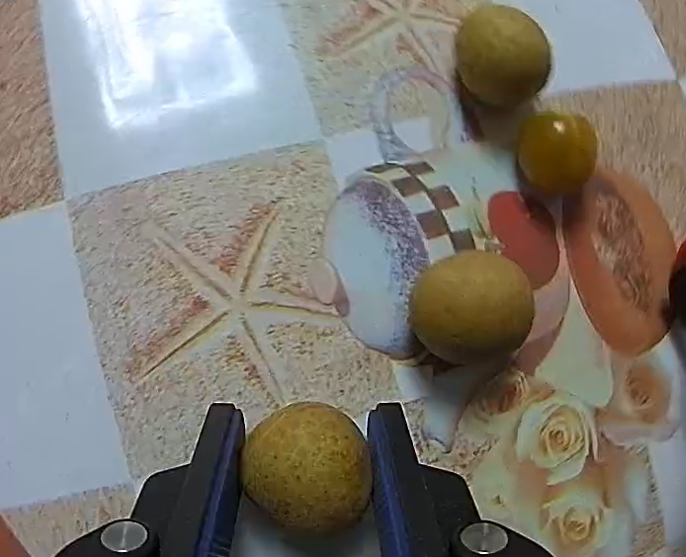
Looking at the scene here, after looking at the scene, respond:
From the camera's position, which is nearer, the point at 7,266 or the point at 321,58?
the point at 7,266

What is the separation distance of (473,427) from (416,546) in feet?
0.22

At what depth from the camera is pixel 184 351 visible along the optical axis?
5.10 inches

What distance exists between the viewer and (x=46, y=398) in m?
0.12

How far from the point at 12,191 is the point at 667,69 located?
0.653 ft

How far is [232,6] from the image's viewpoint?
0.486ft

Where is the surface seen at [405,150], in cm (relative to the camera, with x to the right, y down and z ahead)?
(1.6, -3.2, 14.9)

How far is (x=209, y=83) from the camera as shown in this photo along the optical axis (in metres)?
0.14

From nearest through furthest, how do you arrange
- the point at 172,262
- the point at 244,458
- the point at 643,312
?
the point at 244,458
the point at 172,262
the point at 643,312

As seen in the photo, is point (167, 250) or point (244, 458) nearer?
point (244, 458)

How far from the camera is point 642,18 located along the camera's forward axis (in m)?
0.18

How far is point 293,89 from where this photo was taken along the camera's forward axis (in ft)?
0.48

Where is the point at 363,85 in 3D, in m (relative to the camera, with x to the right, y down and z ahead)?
(0.006, -0.049, 0.151)

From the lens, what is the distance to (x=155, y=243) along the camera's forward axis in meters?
0.13

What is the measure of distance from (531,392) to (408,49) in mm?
95

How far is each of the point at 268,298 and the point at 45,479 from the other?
2.57 inches

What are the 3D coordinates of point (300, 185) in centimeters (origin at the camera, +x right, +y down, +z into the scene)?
(-1.0, -2.2, 14.2)

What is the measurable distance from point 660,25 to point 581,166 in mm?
89

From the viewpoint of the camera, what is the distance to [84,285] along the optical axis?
128mm

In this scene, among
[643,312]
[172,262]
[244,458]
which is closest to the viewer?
[244,458]

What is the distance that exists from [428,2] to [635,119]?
0.07 meters

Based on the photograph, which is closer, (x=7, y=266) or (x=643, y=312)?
(x=7, y=266)

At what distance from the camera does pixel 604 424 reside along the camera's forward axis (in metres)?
0.15
